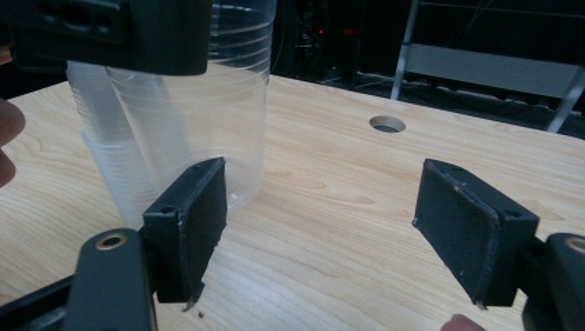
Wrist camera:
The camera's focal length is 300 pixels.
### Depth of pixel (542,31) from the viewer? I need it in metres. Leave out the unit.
1.5

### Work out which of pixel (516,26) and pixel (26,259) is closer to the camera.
pixel (26,259)

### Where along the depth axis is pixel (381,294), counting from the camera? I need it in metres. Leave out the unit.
0.2

